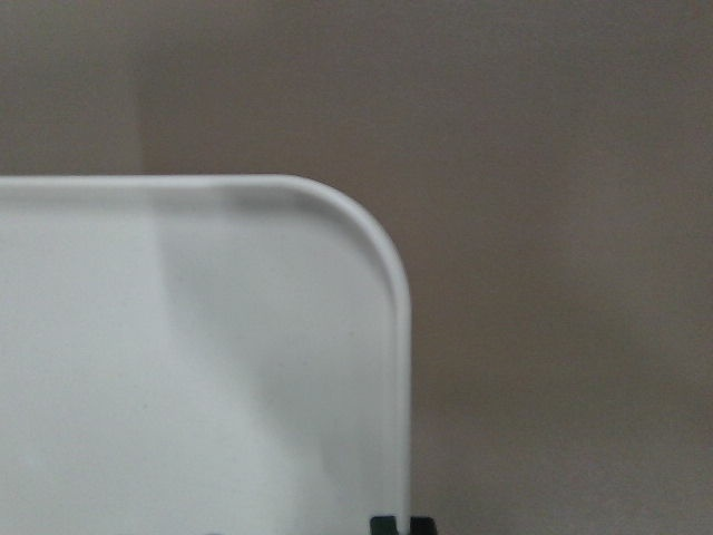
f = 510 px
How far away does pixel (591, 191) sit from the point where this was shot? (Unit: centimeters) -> About 24.4 cm
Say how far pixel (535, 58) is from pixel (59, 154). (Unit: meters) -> About 0.281 m
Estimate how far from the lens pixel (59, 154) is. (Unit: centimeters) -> About 32.0 cm
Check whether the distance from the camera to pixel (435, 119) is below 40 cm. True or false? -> True
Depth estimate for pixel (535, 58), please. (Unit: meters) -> About 0.237 m
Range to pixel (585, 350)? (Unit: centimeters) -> About 26.1 cm
